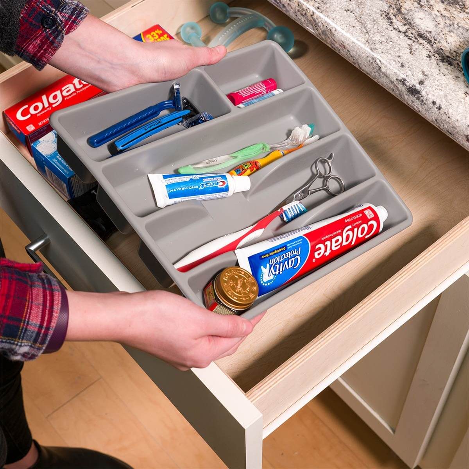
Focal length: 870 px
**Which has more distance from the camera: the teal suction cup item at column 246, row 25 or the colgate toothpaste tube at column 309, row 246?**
the teal suction cup item

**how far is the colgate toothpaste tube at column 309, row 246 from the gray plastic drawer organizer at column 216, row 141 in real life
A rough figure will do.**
20 cm

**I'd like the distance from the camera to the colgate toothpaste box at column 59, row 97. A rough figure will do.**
116 cm

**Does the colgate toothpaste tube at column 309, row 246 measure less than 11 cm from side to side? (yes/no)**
yes

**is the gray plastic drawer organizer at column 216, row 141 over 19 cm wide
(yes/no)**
yes

